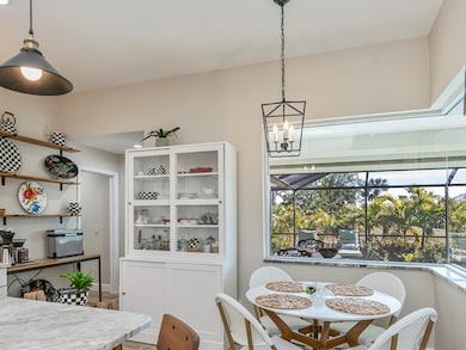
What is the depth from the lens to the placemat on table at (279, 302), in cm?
239.1
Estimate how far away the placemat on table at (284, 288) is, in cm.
283.2
